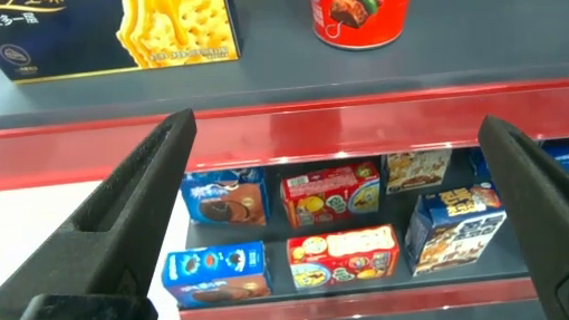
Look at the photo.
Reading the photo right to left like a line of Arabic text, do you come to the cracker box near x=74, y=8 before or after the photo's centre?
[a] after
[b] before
[a] after
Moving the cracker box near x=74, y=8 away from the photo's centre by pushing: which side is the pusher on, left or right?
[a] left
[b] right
[b] right
